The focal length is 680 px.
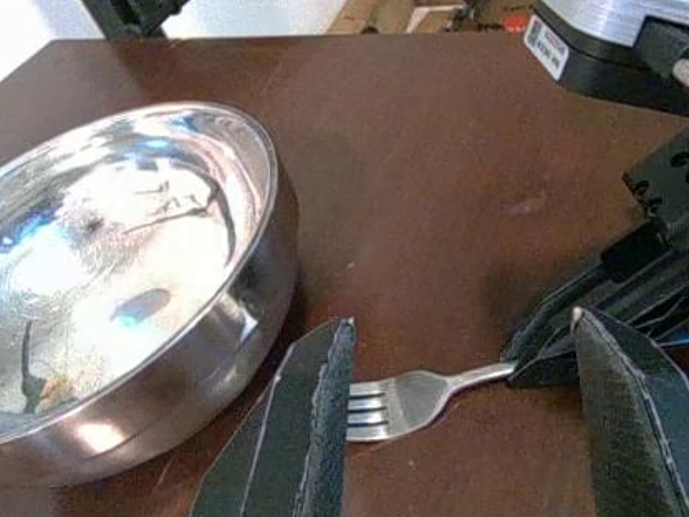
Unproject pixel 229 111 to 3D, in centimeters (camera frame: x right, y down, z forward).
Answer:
(-4.8, -6.2, 28.7)

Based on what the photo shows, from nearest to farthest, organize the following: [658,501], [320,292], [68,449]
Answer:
[658,501] < [68,449] < [320,292]

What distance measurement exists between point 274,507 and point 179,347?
15.3 cm

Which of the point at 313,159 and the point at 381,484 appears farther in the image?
the point at 313,159

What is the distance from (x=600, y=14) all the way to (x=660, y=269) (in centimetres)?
8.8

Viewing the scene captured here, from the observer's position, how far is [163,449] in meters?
0.25

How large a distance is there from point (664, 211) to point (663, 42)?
6.5cm

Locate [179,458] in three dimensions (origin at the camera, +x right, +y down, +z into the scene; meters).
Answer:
(-0.060, 0.073, 0.251)

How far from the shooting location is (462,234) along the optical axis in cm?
28.5

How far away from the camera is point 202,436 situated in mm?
255

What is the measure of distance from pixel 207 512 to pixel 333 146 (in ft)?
0.99

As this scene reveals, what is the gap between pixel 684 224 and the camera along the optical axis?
0.18m

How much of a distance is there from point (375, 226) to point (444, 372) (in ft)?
0.29

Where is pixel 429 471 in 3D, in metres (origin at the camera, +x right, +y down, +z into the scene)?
(0.028, 0.069, 0.217)

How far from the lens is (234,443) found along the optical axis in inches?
3.10

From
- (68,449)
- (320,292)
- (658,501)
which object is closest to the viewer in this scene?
(658,501)

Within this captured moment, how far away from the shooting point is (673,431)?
73 millimetres

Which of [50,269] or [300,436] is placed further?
[50,269]

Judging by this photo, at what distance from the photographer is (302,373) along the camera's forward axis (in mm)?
88

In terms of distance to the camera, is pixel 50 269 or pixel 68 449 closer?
pixel 68 449

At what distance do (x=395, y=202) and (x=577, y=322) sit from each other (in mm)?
214

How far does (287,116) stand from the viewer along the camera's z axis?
0.40 m

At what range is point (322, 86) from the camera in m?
0.41
